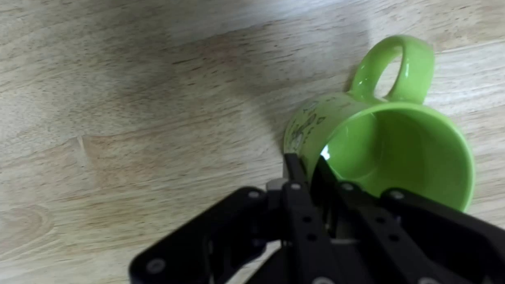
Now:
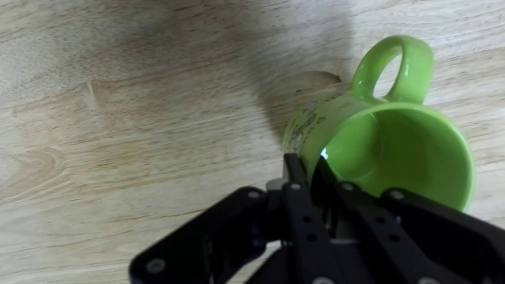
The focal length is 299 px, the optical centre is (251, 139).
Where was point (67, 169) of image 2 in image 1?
[55, 228]
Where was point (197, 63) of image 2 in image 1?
[196, 118]
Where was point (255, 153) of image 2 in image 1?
hidden
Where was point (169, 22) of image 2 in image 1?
[166, 76]
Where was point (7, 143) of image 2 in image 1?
out of view
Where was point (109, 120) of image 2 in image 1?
[101, 176]
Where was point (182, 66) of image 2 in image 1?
[180, 121]
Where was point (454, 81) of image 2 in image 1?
[473, 136]
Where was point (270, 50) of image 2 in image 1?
[274, 105]
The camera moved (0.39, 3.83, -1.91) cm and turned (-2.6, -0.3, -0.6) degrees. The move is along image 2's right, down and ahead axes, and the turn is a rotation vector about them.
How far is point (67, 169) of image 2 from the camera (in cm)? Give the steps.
Same point in image 1: (55, 228)
Lens distortion: small
Corrected for the turn = (55, 228) rotated by (2.6, 0.3, 0.6) degrees = (59, 211)
Disparity in y = 211 - 169 = 42 px
Pixels from centre = 211 - 139 = 72 px
Depth = (focal length * move down - pixels from centre * move ahead) / disparity = (299 * 3.83 - 72 * (-1.91)) / 42 = (1145.17 - (-137.52)) / 42 = 1282.69 / 42 = 30.5 cm
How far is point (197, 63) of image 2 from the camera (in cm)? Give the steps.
Same point in image 1: (196, 118)
Lens distortion: small
Corrected for the turn = (196, 118) rotated by (2.6, 0.3, 0.6) degrees = (198, 104)
Disparity in y = 104 - 63 = 41 px
Pixels from centre = 104 - 139 = -35 px
Depth = (focal length * move down - pixels from centre * move ahead) / disparity = (299 * 3.83 - (-35) * (-1.91)) / 41 = (1145.17 - 66.85) / 41 = 1078.32 / 41 = 26.3 cm
